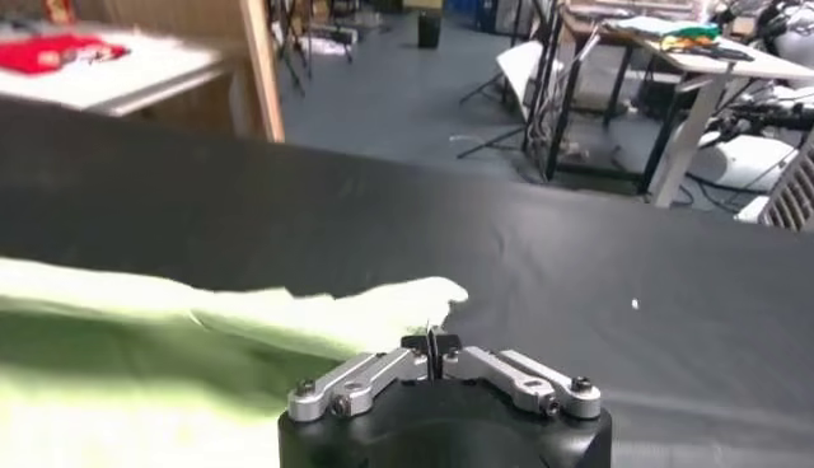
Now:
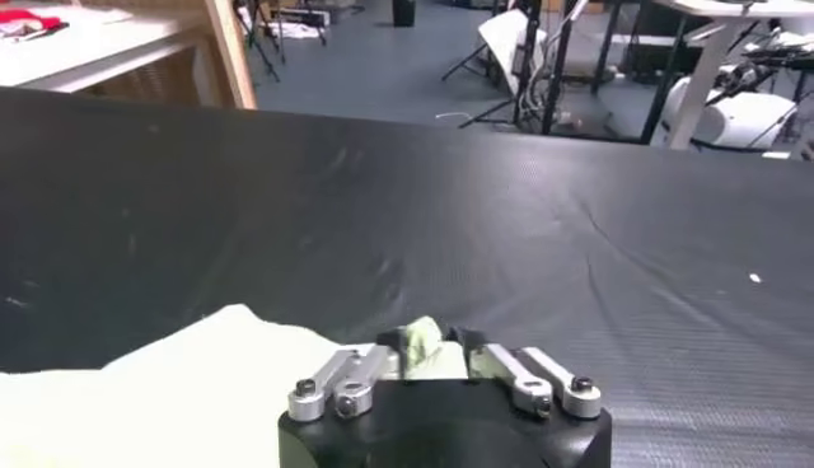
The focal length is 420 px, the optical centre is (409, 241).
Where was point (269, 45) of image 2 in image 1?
[297, 59]
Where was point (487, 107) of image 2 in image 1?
[499, 133]
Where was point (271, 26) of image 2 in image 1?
[301, 41]
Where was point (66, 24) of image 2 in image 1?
[130, 51]
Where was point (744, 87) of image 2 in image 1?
[741, 133]
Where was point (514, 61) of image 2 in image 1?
[525, 93]
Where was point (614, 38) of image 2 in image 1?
[628, 74]
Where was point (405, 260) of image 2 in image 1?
[384, 273]
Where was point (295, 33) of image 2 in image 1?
[323, 49]
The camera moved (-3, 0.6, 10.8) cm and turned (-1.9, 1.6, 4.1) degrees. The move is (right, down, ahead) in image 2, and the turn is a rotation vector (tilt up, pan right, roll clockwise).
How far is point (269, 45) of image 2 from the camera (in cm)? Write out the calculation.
Match in image 1: (297, 59)
Lens distortion: small
Without the rotation = (297, 59) rotated by (1.9, -1.6, -4.1) degrees = (269, 50)
Disparity in y = 50 - 45 = 5 px, too small to triangulate
Estimated depth ≈ 381.0 cm
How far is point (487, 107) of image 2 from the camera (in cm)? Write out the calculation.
Match in image 1: (499, 133)
Lens distortion: small
Without the rotation = (499, 133) rotated by (1.9, -1.6, -4.1) degrees = (479, 113)
Disparity in x = 479 - 487 = -8 px, too small to triangulate
Estimated depth ≈ 271.4 cm
